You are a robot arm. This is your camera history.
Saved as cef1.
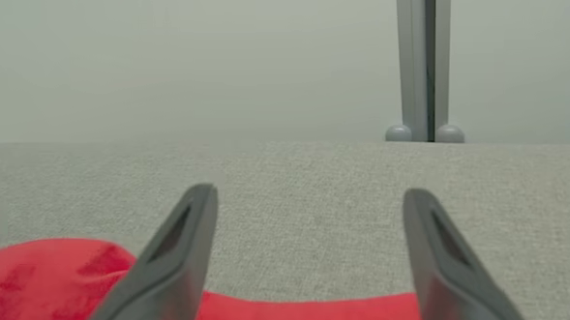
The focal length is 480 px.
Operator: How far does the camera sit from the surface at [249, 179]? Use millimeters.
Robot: 359 mm
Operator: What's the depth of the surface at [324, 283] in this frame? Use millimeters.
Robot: 239 mm
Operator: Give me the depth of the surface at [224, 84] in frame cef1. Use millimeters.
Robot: 736 mm
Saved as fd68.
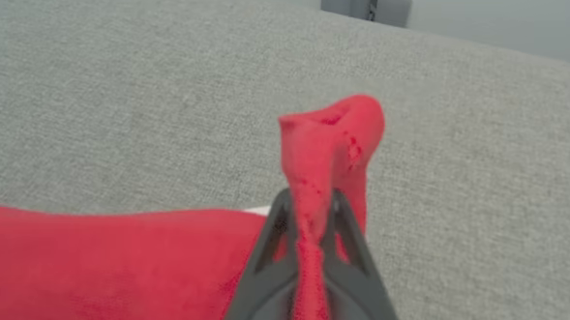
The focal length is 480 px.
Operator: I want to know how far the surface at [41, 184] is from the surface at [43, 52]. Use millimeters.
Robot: 97 mm
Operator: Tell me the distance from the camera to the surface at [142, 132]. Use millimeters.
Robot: 215 mm
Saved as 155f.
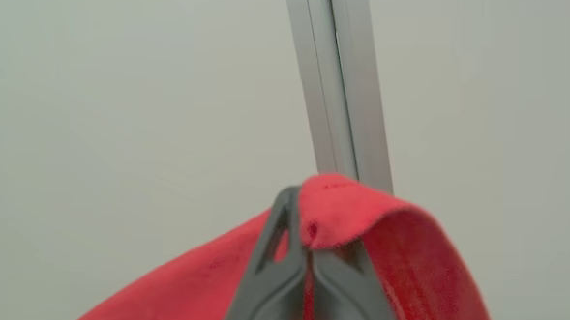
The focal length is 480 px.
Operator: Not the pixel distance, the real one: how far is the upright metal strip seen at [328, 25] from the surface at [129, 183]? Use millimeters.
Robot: 270 mm
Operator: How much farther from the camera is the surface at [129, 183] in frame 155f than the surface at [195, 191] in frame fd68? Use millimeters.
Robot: 324 mm
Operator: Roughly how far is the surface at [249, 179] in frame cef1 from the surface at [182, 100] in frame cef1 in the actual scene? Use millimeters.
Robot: 455 mm
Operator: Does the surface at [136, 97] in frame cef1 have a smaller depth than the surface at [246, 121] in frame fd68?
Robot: no
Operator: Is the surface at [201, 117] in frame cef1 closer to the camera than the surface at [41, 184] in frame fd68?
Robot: no
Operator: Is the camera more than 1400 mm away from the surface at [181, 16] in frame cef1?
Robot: no
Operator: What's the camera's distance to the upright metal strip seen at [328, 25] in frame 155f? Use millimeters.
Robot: 409 mm
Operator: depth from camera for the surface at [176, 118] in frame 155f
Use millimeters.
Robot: 476 mm
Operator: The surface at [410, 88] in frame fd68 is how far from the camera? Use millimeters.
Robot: 245 mm
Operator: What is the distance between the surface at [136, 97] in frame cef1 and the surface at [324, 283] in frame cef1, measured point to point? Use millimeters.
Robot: 649 mm
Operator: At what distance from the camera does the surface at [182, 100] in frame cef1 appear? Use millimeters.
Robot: 778 mm
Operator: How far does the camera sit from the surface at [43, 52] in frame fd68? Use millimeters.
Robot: 258 mm
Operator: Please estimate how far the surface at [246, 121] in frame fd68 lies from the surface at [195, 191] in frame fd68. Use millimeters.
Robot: 46 mm
